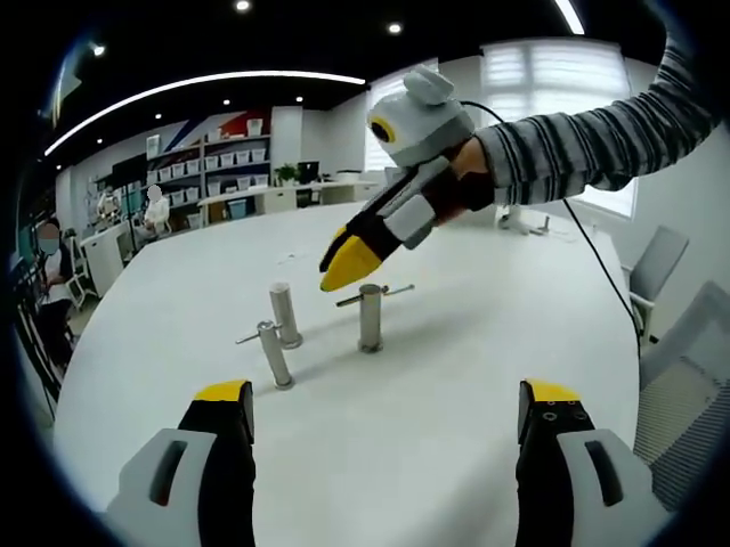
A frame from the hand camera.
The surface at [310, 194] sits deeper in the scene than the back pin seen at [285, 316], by 348 centimetres.
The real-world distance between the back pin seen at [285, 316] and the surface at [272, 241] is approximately 42 centimetres.
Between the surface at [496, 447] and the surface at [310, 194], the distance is 406 centimetres.
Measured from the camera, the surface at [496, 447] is 13 centimetres away.
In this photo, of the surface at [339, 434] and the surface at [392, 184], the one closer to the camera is the surface at [339, 434].
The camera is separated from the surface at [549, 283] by 38 centimetres.
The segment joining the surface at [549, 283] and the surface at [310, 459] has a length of 46 centimetres.
